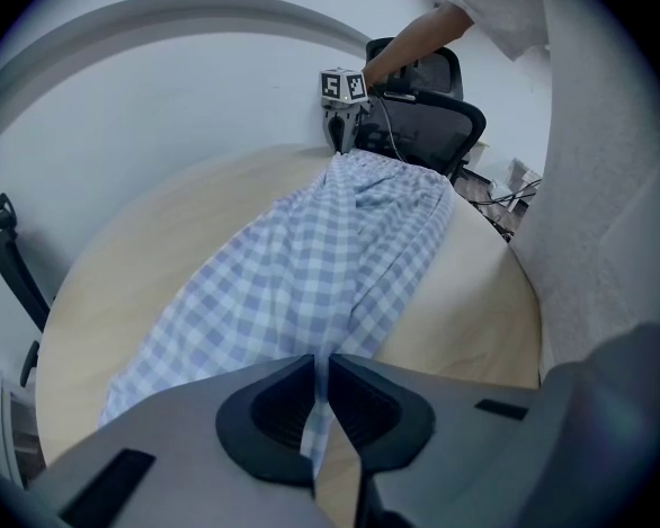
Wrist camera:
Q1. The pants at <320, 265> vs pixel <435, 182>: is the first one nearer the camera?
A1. yes

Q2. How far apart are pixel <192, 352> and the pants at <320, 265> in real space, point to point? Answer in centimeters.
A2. I'd say 13.3 cm.

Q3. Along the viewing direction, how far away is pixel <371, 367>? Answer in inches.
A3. Depth: 3.3 in.

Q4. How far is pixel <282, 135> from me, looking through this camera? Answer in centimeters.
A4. I'd say 96.7 cm.

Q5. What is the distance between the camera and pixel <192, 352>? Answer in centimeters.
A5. The camera is 10.2 cm from pixel <192, 352>.

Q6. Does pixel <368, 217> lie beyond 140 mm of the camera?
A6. yes

